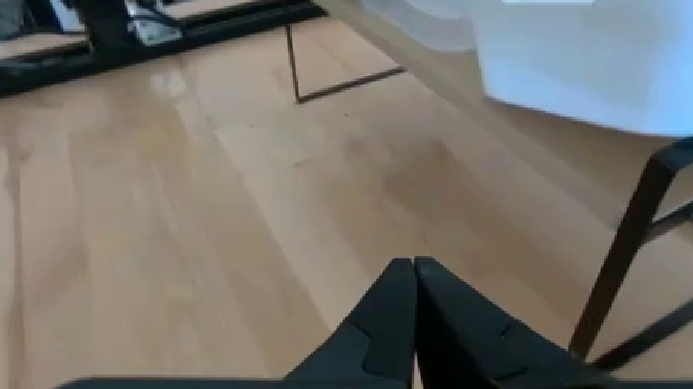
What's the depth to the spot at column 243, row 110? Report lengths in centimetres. 54.7 centimetres
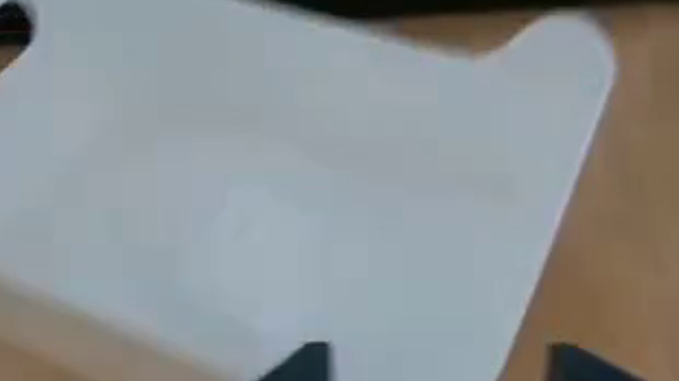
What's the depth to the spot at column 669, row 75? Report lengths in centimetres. 30.6 centimetres
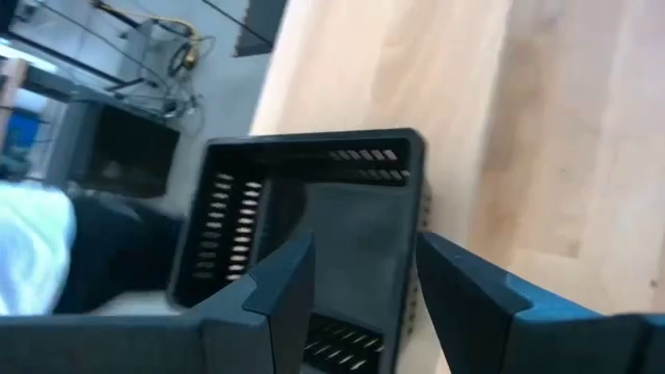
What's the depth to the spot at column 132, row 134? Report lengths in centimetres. 192.6 centimetres
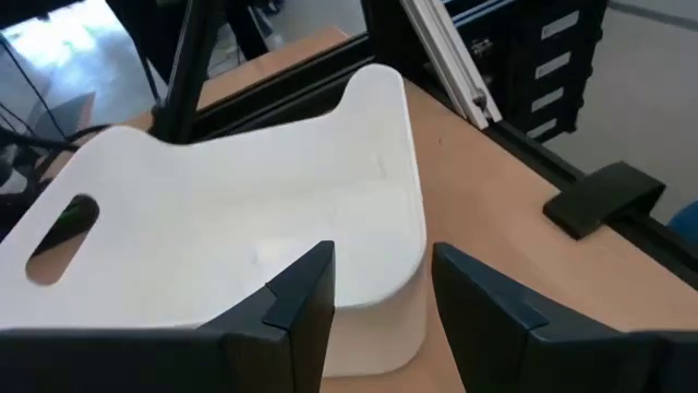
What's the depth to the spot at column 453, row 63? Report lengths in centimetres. 27.1 centimetres
